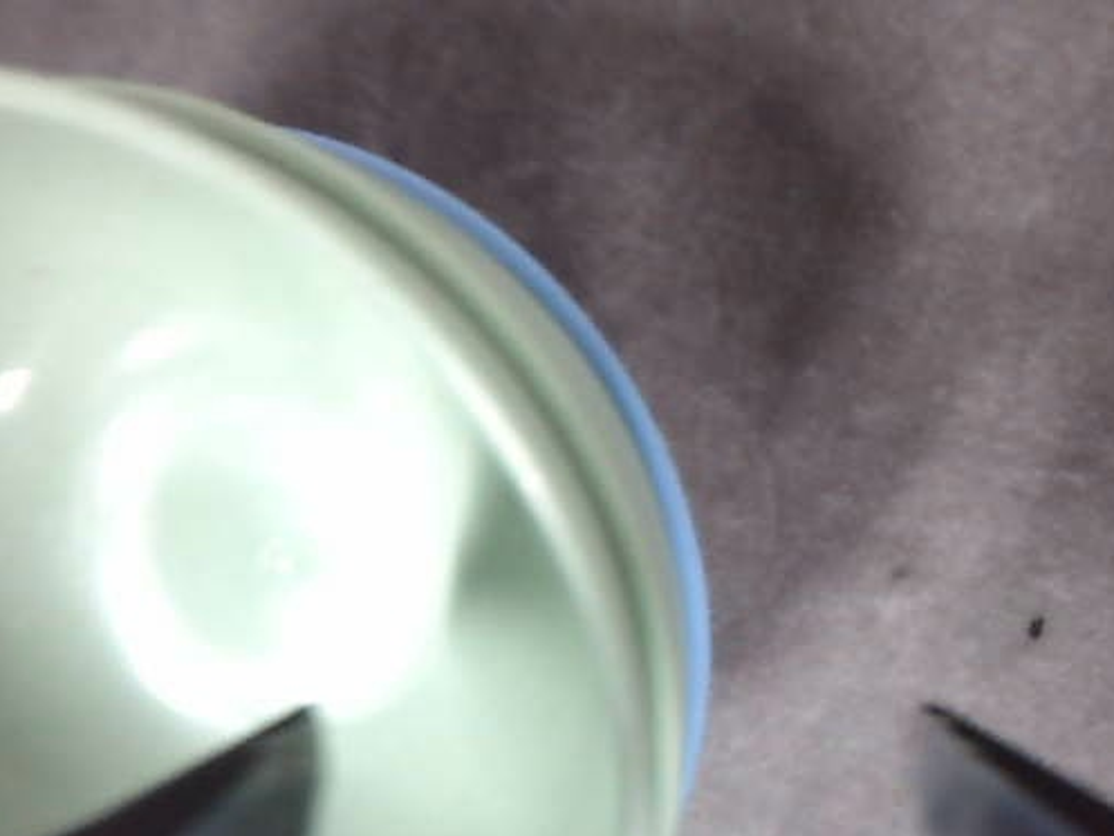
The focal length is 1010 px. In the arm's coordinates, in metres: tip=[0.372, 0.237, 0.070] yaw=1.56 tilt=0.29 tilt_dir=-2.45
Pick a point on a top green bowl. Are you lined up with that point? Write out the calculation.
Top green bowl: at (227, 516)
Going straight down, the gripper lands at: (634, 708)
Offset right in the picture ≈ -0.073 m
Offset up in the picture ≈ 0.022 m
Picture right, in the arm's axes = (cos(yaw), sin(yaw)) = (cos(1.56), sin(1.56)) = (0.011, 1.000)
Picture up, in the arm's axes = (-sin(yaw), cos(yaw)) = (-1.000, 0.011)
Move = offset right · picture right + offset up · picture up = -0.073 · (0.011, 1.000) + 0.022 · (-1.000, 0.011) = (-0.023, -0.073) m
New position = tip + move = (0.372, 0.237) + (-0.023, -0.073) = (0.349, 0.164) m
Length of the move = √((-0.023)² + (-0.073)²) = 0.077 m
Lined up (within 0.02 m)? 0.077 ≥ 0.02, so no
